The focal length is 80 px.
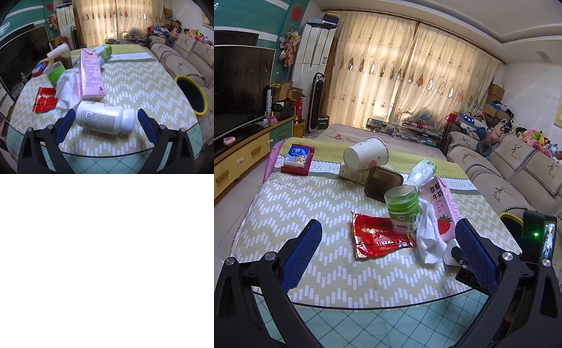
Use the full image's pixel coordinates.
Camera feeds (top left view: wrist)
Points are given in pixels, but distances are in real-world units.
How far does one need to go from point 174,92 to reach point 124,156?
0.669 ft

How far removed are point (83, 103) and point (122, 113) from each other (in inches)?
2.38

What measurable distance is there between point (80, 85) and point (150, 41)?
236.3cm

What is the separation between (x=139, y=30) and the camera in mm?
2096

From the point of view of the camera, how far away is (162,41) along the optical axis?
1.442 metres

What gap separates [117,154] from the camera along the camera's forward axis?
0.098 metres

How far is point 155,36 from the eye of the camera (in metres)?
1.533

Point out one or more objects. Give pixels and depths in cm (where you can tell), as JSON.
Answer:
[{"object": "crumpled white tissue", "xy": [66, 85], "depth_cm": 15.7}, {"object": "red wrapper", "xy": [44, 99], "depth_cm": 17.9}, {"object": "yellow-rimmed bin", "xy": [180, 79]}, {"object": "pink milk carton", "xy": [90, 74], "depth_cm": 14.7}, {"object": "zigzag tablecloth", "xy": [140, 83], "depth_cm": 20.8}, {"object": "green jar", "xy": [54, 74], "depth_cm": 15.9}]

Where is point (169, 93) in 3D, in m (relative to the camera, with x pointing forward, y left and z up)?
(0.171, -0.169, -0.016)

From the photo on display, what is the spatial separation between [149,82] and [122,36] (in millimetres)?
2812

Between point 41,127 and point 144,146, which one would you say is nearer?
point 144,146

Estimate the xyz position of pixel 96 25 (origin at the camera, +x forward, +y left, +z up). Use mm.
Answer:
(2143, 338, 2047)

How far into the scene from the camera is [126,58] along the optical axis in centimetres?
31.4

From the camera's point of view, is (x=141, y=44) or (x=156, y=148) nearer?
(x=156, y=148)

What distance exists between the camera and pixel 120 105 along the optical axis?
0.166m

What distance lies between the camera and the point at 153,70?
24.7 centimetres

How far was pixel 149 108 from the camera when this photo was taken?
0.152 metres

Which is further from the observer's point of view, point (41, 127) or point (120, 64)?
point (120, 64)
